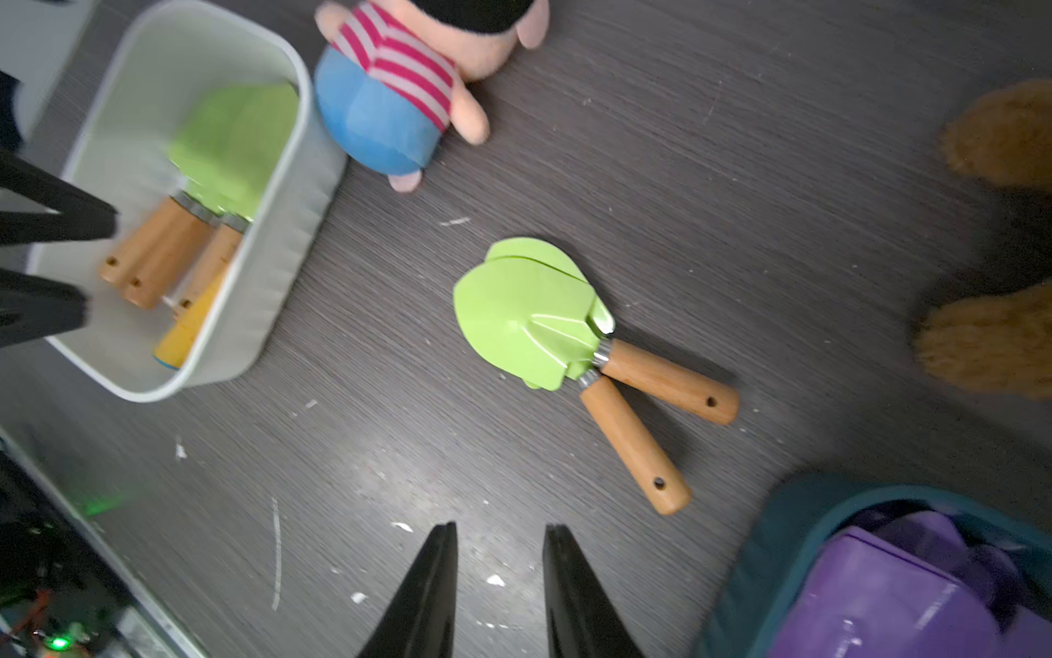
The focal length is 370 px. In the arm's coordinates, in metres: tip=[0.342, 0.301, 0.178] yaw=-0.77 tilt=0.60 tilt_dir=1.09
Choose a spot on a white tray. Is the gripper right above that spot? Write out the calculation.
White tray: at (192, 49)
Where the gripper would land: (556, 438)
Offset right in the picture ≈ -0.263 m
Offset up in the picture ≈ 0.264 m
Picture right, in the arm's axes = (cos(yaw), sin(yaw)) = (cos(-0.77), sin(-0.77)) = (0.718, -0.696)
Picture up, in the arm's axes = (-sin(yaw), cos(yaw)) = (0.696, 0.718)
Move = offset right × picture right + offset up × picture up = -0.263 × (0.718, -0.696) + 0.264 × (0.696, 0.718) = (-0.005, 0.373) m
Target = tip + move = (0.342, 0.301) + (-0.005, 0.373) = (0.337, 0.674) m
Distance to move = √((-0.005)² + 0.373²) = 0.373 m
Lined up (within 0.02 m)? 0.373 ≥ 0.02, so no
